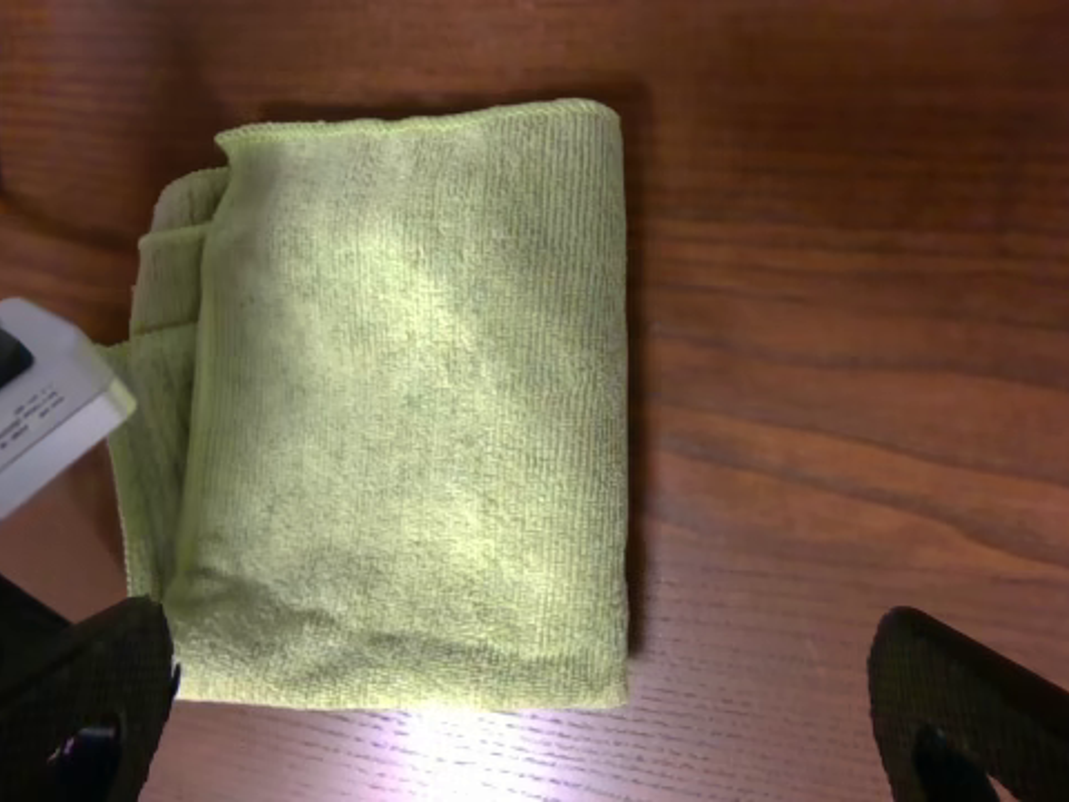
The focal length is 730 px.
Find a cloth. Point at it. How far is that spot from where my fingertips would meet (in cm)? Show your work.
Where the fingertips would meet: at (510, 663), depth ≈ 9.5 cm
Cloth: at (368, 448), depth ≈ 20.6 cm
Forward = object depth − fingertip depth = 20.6 − 9.5 = 11.1 cm
Right of the fingertips ≈ -4.1 cm
Down from the fingertips ≈ -2.0 cm
Straight-line distance = √(forward² + right² + down²) = √(11.1² + (-4.1)² + (-2.0)²) = 12.0 cm
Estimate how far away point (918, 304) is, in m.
0.193
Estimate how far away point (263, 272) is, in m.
0.213
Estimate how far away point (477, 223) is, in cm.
18.9
